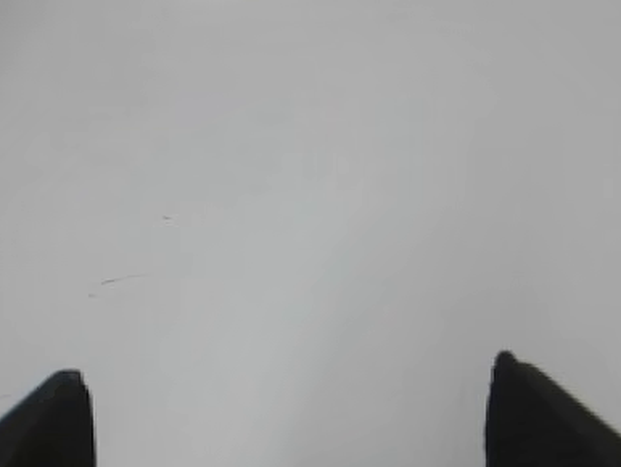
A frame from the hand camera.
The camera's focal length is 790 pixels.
Seen from the camera, the point at (528, 227) lies further off than the point at (522, 401) by about 31.1 centimetres.
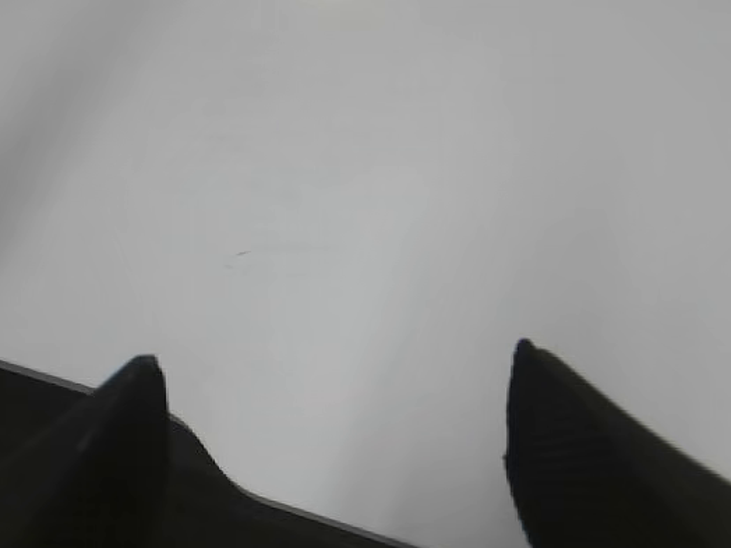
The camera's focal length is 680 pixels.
Seen from the camera, the point at (41, 16) lies further off than the point at (67, 174) by about 7.1 centimetres.
